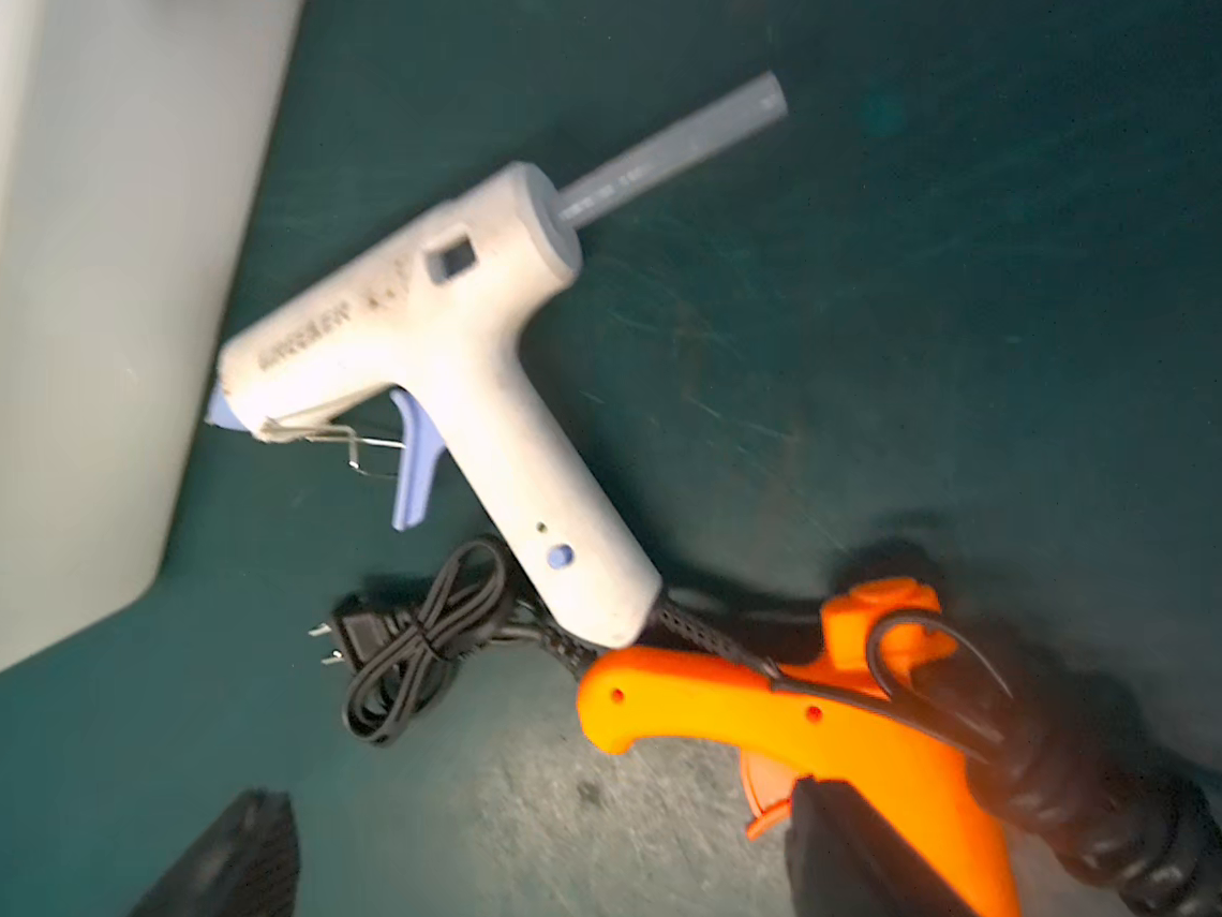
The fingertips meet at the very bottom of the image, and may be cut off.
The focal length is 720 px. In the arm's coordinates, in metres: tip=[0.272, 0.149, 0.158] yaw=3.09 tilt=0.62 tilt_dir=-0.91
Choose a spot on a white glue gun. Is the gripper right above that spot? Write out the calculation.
White glue gun: at (415, 322)
Going straight down, the gripper lands at: (730, 597)
Gap right in the picture ≈ -0.095 m
Gap up in the picture ≈ 0.083 m
Picture right, in the arm's axes = (cos(yaw), sin(yaw)) = (cos(3.09), sin(3.09)) = (-0.999, 0.052)
Picture up, in the arm's axes = (-sin(yaw), cos(yaw)) = (-0.052, -0.999)
Move = gap right × picture right + gap up × picture up = -0.095 × (-0.999, 0.052) + 0.083 × (-0.052, -0.999) = (0.091, -0.088) m
New position = tip + move = (0.272, 0.149) + (0.091, -0.088) = (0.363, 0.061) m
Length of the move = √(0.091² + (-0.088)²) = 0.127 m
Lined up (within 0.02 m)? 0.127 ≥ 0.02, so no
